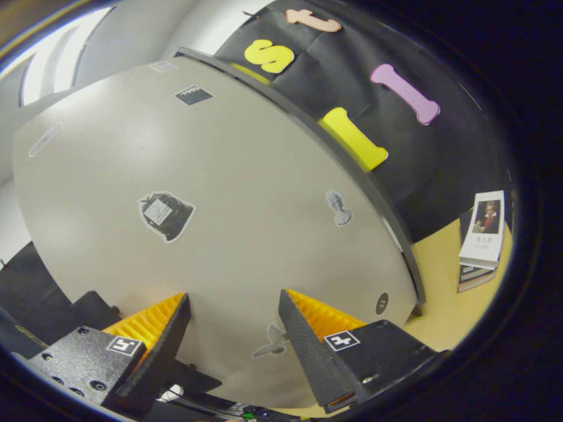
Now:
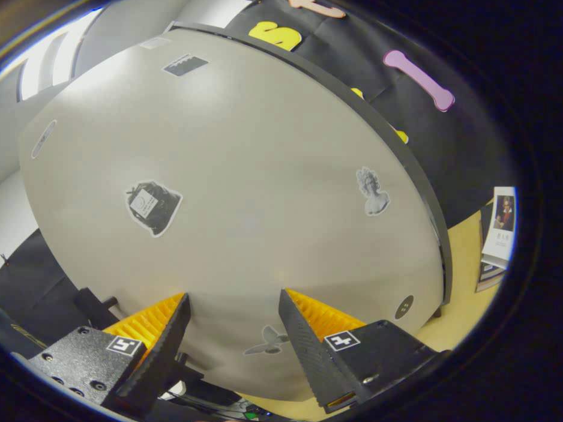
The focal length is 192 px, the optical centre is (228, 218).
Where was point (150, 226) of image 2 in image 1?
[164, 232]
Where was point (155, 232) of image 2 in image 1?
[168, 238]
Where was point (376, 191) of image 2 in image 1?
[342, 208]
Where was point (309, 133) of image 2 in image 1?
[292, 164]
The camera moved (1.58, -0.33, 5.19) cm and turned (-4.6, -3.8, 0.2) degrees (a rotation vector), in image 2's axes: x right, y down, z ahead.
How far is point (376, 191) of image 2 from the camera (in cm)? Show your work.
In image 1: (342, 208)
Lens distortion: too large to triangulate
Depth ~ 13.4 cm
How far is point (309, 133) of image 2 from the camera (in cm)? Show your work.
In image 1: (292, 164)
Lens distortion: too large to triangulate
Depth ~ 14.2 cm
